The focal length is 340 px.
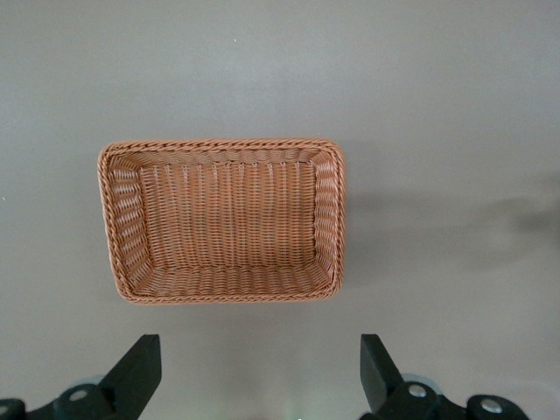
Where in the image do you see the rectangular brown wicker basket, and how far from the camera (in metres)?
(223, 220), 0.546 metres

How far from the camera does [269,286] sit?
0.532 metres

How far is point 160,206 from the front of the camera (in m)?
0.535

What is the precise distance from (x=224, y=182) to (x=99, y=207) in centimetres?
20.8

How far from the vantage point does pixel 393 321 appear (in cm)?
61.3

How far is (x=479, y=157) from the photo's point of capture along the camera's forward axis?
54.6 cm

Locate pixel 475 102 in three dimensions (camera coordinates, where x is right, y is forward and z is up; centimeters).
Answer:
(30.1, 52.5, 17.3)

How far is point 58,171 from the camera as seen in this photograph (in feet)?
1.728

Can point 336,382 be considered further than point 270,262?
Yes

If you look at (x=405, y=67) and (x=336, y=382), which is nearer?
(x=405, y=67)

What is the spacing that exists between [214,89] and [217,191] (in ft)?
0.502

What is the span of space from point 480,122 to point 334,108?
0.771 ft

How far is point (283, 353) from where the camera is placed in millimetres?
620

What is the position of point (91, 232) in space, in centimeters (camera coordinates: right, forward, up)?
(-31.4, 55.2, -3.0)

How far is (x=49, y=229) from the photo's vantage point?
0.548 meters

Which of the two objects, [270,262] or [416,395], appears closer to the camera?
[416,395]

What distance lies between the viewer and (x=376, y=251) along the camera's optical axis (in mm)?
579

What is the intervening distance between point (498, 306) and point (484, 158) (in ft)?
0.905
